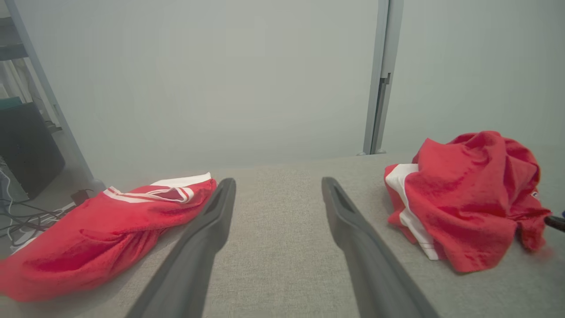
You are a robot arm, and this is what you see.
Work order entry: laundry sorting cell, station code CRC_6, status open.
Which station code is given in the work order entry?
The station code is CRC_6.
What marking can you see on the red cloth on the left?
White stripes or trim
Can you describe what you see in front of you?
Two rumpled red cloth items with white parts lie on a grey surface, one on the left and one on the right. My two gripper fingers reach in from the bottom, with an empty stretch of surface between them. Behind are pale panels, with a dark object and some cables at the left.
Please report how much more distance separates the camera from point (461, 157) than from the garment at (463, 198). [centimetres]
3.4 cm
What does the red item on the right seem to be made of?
It seems to be made of soft fabric.
